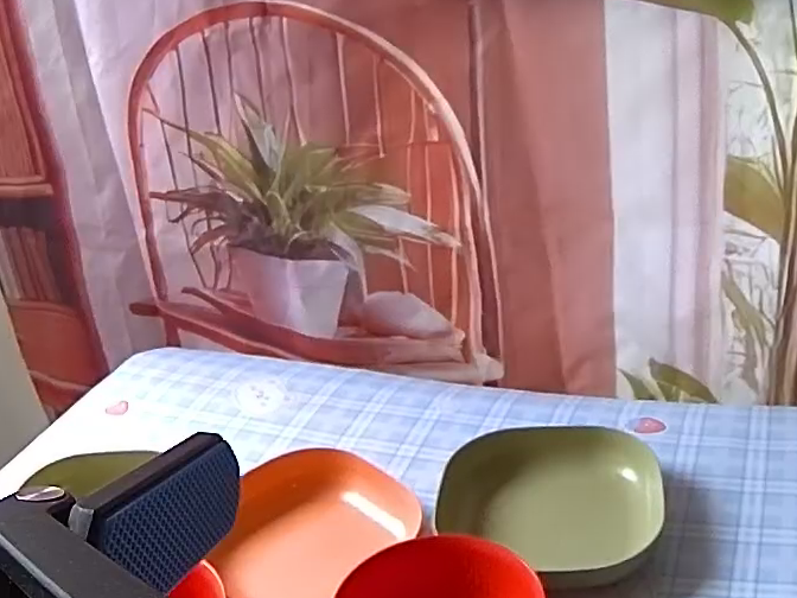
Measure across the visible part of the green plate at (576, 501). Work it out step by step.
Actual span ~ 14.9 cm
Edges: (435, 507), (663, 507)
Apparent span = 663 - 435 = 228 px
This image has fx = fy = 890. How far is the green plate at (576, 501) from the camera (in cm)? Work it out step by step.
Distance = focal length * actual span / apparent span = 890 * 14.9 / 228 = 58.2 cm
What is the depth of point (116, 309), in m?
1.001
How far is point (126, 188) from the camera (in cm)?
91.9
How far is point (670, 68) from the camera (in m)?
0.678
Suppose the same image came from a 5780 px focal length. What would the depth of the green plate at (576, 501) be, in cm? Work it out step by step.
Distance = focal length * actual span / apparent span = 5780 * 14.9 / 228 = 377.7 cm
